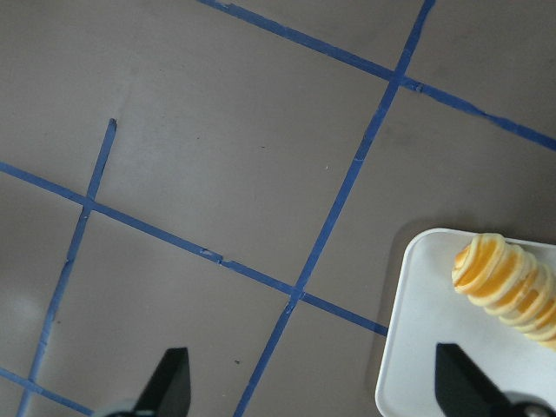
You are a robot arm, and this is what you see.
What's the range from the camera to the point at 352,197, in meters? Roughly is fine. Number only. 0.41
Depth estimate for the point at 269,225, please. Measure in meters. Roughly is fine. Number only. 0.42
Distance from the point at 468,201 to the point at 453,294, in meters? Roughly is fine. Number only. 0.10
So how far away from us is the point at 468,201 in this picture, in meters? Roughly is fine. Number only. 0.40
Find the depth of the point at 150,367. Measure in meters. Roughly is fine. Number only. 0.46
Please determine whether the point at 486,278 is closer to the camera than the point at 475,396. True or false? False.
